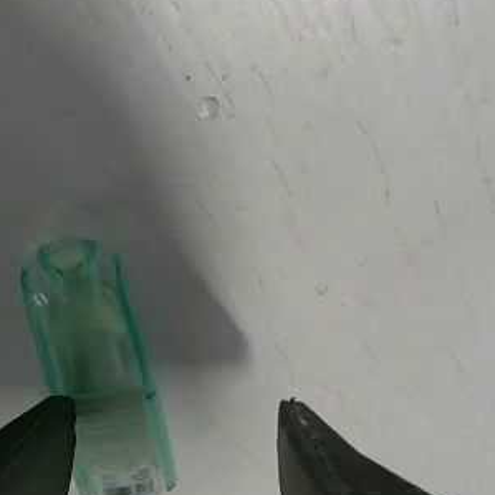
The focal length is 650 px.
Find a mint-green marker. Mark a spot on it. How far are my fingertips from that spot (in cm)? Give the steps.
Where the fingertips would meet: pixel (172, 412), depth ~ 14.9 cm
Mint-green marker: pixel (96, 384), depth ~ 14.5 cm
Ahead = object depth - fingertip depth = 14.5 - 14.9 = -0.4 cm
Right of the fingertips ~ -1.7 cm
Down from the fingertips ~ -0.7 cm
Distance = sqrt(ahead**2 + right**2 + down**2) = sqrt((-0.4)**2 + (-1.7)**2 + (-0.7)**2) = 1.9 cm
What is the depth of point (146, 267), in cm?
14.1
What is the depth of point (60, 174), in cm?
12.2
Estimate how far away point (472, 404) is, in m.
0.20
